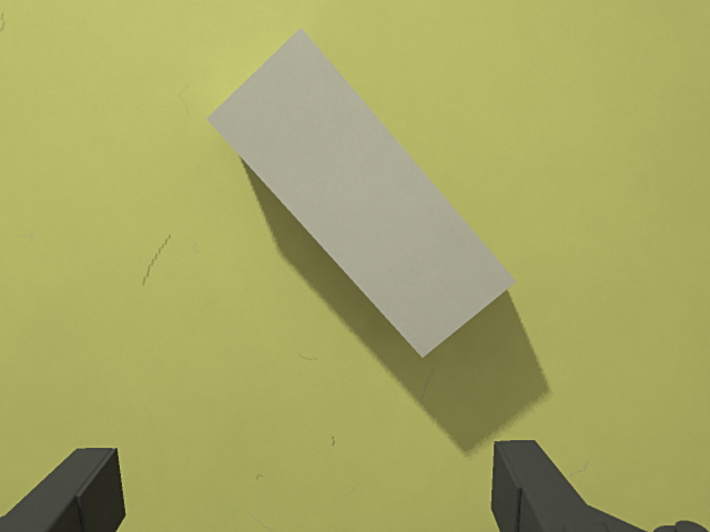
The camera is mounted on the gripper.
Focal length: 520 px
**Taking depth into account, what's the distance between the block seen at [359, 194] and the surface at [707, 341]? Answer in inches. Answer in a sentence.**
distance from the block seen at [359, 194] to the surface at [707, 341] is roughly 4.2 in

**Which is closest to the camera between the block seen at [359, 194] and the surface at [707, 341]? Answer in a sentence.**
Between the block seen at [359, 194] and the surface at [707, 341], the one closer to the camera is the block seen at [359, 194].

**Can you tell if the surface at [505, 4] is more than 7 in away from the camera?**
no

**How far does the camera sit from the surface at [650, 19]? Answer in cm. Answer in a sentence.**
In camera coordinates, the surface at [650, 19] has a depth of 12.9 cm.

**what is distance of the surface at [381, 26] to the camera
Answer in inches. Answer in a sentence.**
In camera coordinates, the surface at [381, 26] has a depth of 5.1 in.

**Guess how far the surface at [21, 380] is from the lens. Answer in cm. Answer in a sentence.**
Measured from the camera, the surface at [21, 380] is 15.1 cm away.

